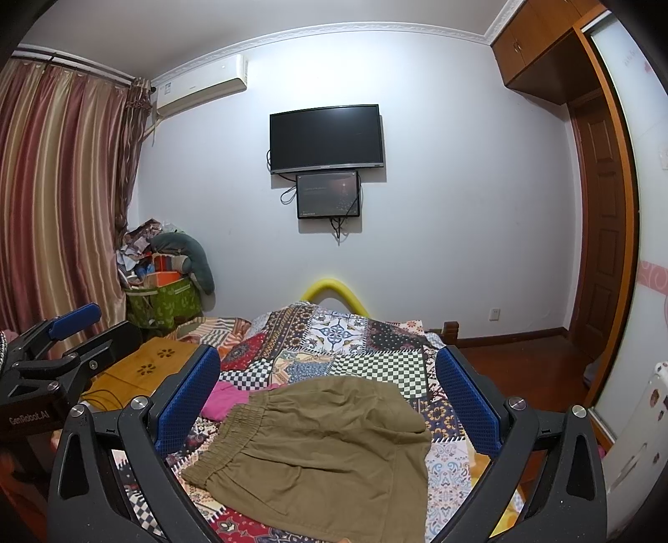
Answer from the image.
the point at x=315, y=163 depth from viewpoint: 60.0 inches
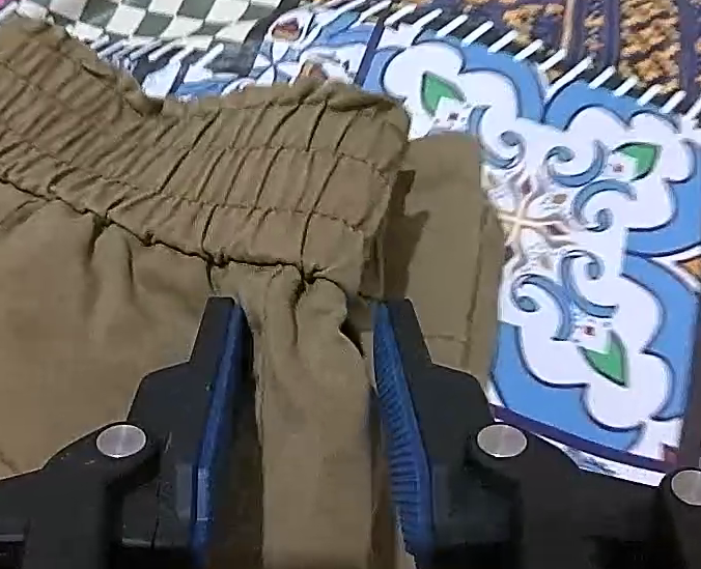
the point at x=216, y=481 depth from viewpoint: 3.1 inches
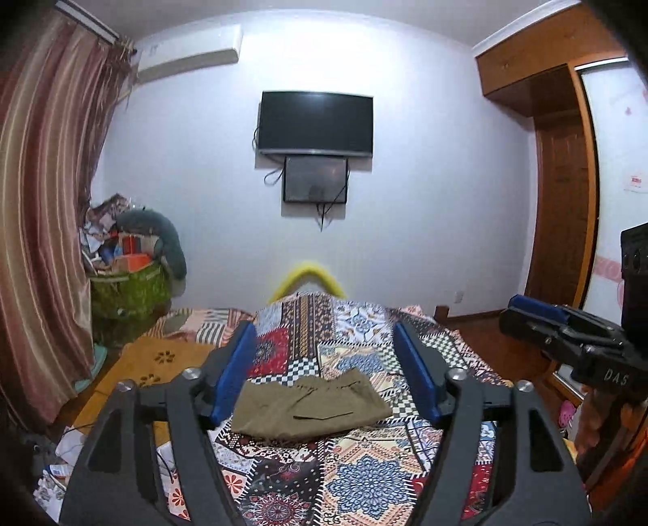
the point at x=304, y=378 depth from viewpoint: 21.9 inches
